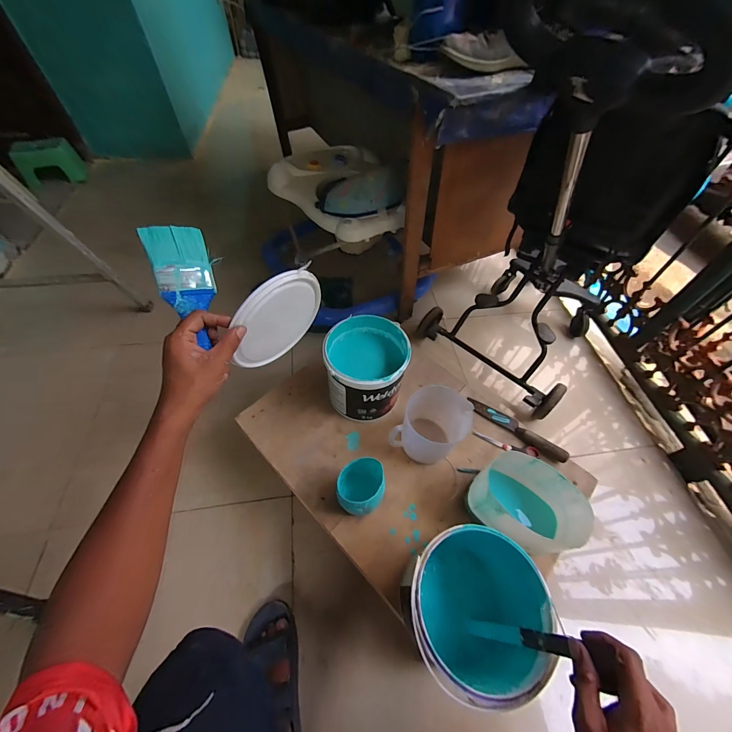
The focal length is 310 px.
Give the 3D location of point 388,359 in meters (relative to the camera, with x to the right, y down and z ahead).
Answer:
(0.050, -0.013, 0.692)

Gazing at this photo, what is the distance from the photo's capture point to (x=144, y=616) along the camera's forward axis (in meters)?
0.320

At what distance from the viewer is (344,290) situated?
1264 mm

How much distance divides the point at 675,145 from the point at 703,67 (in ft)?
1.218

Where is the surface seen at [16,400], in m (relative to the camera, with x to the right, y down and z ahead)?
(-1.139, 0.112, 1.010)

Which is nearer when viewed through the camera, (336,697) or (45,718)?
(45,718)

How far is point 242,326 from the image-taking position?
403mm

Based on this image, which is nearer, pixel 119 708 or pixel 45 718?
pixel 45 718

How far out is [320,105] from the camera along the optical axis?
1678 mm

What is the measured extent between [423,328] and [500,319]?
1.397ft

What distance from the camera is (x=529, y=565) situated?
436 mm

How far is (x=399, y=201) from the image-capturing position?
92.6cm

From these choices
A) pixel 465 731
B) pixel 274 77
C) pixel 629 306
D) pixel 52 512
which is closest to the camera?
pixel 465 731

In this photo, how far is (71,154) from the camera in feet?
5.230

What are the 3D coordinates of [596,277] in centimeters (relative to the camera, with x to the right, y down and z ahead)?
(86.2, -32.9, 116.0)

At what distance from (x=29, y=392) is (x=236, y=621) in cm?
104.0

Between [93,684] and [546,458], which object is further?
[546,458]

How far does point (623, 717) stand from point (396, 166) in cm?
109.3

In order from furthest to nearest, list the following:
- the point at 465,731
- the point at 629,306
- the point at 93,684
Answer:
the point at 629,306, the point at 465,731, the point at 93,684

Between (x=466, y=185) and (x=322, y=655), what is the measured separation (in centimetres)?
116.9

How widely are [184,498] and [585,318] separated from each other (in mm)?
1383

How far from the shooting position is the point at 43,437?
0.881 meters

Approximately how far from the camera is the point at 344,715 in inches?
24.09
